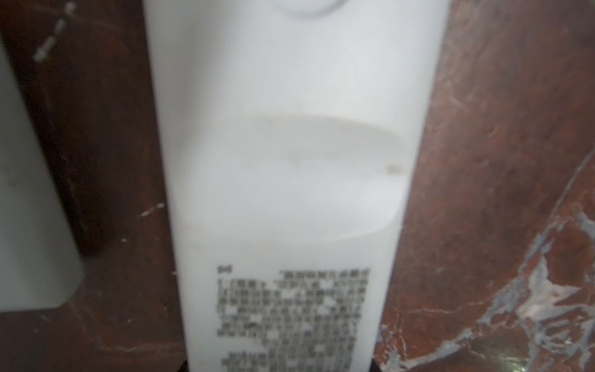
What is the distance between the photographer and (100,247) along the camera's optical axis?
0.241ft

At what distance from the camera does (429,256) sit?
0.280 ft

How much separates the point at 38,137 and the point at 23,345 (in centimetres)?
6.3

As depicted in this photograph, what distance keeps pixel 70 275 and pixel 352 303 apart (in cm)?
6.5

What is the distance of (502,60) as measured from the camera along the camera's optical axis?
0.228ft

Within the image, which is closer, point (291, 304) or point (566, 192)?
point (291, 304)

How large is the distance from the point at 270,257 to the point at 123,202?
0.133ft

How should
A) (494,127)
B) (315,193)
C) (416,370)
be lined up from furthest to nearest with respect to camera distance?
(416,370) > (494,127) > (315,193)

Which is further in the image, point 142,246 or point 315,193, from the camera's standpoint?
point 142,246

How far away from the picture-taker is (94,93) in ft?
0.20

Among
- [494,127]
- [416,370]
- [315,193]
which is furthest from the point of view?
[416,370]

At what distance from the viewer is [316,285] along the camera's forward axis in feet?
0.20

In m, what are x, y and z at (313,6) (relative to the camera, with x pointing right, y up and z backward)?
(0.002, 0.025, -0.047)

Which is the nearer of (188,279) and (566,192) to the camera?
(188,279)

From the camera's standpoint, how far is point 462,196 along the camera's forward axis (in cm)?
8.0

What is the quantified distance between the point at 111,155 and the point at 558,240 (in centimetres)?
12.1

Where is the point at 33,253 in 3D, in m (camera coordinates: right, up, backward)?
(-0.055, -0.013, -0.057)

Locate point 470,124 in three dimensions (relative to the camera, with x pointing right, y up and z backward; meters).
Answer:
(0.041, 0.013, -0.074)

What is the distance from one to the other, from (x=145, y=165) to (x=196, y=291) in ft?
0.10

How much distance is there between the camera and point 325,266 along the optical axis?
60mm

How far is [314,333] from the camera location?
6.6 centimetres

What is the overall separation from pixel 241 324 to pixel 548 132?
0.279 feet

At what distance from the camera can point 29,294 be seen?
0.06 metres
